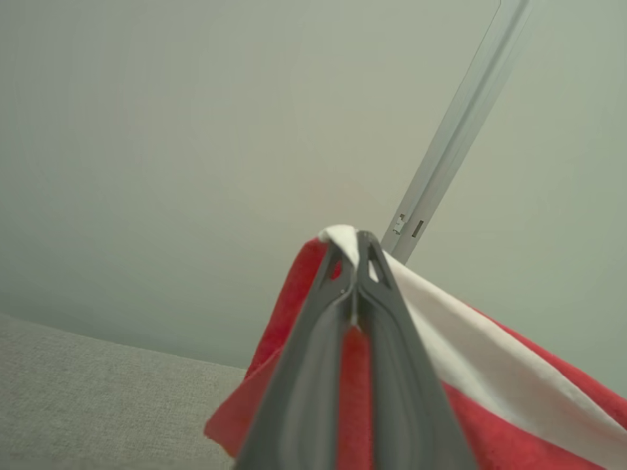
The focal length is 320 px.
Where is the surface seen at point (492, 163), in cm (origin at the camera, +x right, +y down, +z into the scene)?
(31.8, -12.8, 53.7)

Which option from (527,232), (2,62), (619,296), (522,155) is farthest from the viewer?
(619,296)

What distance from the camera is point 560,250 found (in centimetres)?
61.6

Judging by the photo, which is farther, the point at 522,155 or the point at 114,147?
the point at 522,155

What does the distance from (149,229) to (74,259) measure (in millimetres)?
128

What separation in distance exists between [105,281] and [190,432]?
1.330ft

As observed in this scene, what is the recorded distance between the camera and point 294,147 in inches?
19.34

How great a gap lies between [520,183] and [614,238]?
0.964ft

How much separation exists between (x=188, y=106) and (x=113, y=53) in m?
0.109

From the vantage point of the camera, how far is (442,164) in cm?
52.9

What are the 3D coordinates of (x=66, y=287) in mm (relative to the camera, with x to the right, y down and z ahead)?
(-396, 85, 544)

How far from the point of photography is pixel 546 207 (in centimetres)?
57.7

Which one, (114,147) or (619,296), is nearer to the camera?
(114,147)

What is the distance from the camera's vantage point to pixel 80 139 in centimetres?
46.3

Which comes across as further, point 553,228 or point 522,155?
point 553,228

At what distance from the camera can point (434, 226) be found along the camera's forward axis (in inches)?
22.68

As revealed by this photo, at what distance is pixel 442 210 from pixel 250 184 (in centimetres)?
34.0

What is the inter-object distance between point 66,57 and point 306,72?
313 mm

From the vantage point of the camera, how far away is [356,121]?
484mm

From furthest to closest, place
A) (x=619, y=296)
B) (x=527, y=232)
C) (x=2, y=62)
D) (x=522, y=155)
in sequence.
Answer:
(x=619, y=296) → (x=527, y=232) → (x=522, y=155) → (x=2, y=62)

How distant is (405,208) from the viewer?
0.551 m

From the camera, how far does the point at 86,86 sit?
0.439 meters

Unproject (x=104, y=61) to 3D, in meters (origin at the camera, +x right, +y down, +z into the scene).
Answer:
(-0.274, -0.229, 0.429)
